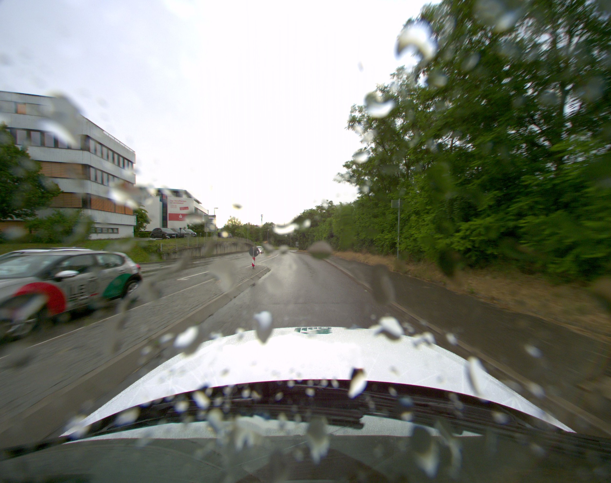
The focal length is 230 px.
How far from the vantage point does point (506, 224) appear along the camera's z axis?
569cm

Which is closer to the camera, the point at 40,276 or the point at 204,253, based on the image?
the point at 40,276

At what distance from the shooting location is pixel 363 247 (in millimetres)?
19127

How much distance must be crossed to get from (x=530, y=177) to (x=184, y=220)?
6463 cm

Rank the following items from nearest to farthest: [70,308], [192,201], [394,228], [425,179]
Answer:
1. [70,308]
2. [425,179]
3. [394,228]
4. [192,201]

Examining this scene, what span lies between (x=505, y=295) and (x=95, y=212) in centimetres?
3672

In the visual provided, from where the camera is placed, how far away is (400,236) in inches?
473

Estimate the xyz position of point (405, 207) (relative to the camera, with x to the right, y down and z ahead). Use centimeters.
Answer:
(485, -162, 1155)

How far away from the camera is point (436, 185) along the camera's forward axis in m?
8.44

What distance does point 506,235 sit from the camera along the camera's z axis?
7.10m

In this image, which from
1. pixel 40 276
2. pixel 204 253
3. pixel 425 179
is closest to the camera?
pixel 40 276

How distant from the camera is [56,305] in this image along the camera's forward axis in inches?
176

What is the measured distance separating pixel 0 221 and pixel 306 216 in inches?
1919

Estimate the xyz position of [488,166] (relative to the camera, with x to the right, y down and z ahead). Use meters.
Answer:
(4.68, -1.91, 5.98)

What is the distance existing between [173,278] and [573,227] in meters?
13.0

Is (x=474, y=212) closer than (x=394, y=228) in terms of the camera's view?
Yes

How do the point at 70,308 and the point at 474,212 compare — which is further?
the point at 474,212

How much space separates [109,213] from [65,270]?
32446mm

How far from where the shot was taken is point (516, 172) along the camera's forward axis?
20.0 feet

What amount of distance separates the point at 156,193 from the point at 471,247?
69.2 meters

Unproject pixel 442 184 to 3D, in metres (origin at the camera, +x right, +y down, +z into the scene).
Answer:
(4.88, -2.01, 8.41)

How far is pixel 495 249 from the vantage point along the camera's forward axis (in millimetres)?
6332

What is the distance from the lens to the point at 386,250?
48.0 feet
